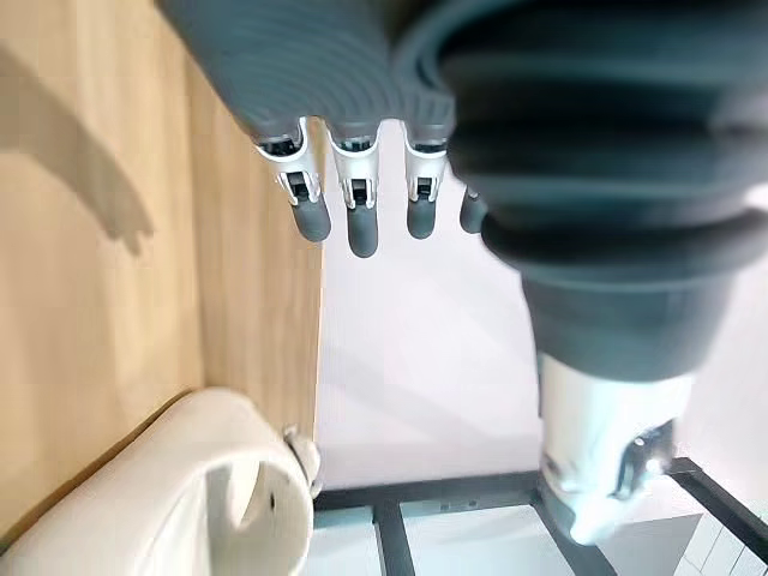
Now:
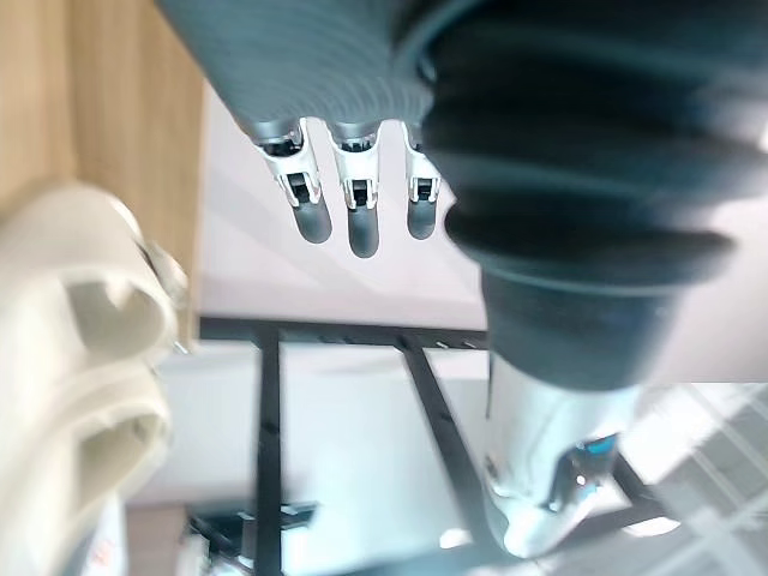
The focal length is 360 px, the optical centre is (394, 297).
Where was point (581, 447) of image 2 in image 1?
on the gripper
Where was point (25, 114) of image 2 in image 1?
[160, 349]
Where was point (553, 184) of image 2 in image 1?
on the gripper
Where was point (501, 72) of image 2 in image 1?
on the gripper
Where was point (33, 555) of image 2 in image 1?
out of view
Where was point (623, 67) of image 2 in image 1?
on the gripper
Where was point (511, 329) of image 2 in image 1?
on the gripper
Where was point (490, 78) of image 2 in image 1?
on the gripper
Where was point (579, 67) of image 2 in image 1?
on the gripper
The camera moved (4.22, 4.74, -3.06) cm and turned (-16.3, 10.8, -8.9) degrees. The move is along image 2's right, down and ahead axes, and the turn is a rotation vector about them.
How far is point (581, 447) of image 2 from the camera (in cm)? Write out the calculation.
Match in image 1: it moves with the camera, so can't triangulate
Estimated depth: about 8.5 cm
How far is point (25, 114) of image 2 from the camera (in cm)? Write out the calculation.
Match in image 1: (160, 349)
Lens distortion: small
With the camera's turn undone = (160, 349) rotated by (16.3, -10.8, 8.9) degrees = (46, 196)
Disparity in y = 196 - 114 = 82 px
Pixels from centre = 196 - 297 = -101 px
Depth = (focal length * move down - pixels from centre * move ahead) / disparity = (360 * 4.74 - (-101) * (-3.06)) / 82 = (1706.4 - 309.06) / 82 = 1397.34 / 82 = 17.0 cm
